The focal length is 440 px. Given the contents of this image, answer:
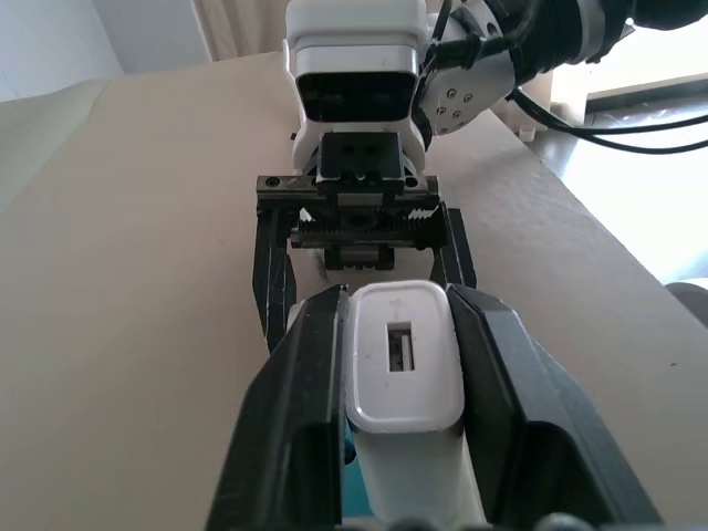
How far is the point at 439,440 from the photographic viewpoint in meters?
0.075

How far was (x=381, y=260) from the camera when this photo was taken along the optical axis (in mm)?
219

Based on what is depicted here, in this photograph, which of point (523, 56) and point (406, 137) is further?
point (523, 56)

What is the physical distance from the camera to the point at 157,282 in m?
0.249

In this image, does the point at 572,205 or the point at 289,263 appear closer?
the point at 289,263

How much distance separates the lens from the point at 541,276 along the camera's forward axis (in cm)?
21.7

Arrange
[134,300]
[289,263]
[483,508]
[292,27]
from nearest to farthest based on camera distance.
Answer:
1. [483,508]
2. [292,27]
3. [289,263]
4. [134,300]

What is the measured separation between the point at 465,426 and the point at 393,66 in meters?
0.111

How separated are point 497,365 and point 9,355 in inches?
9.89

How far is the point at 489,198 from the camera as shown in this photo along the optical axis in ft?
0.897

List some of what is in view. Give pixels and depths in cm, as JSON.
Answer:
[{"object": "white charger", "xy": [404, 371], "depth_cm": 8.2}]

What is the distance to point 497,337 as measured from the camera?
74mm

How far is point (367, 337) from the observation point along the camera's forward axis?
0.288 ft

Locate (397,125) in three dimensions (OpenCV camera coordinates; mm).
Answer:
(17, -56, 174)

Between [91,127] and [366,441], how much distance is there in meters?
0.501

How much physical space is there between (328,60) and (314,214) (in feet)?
0.228

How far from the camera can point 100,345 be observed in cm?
21.8

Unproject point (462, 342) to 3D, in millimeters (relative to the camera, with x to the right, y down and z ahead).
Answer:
(21, 14, 84)
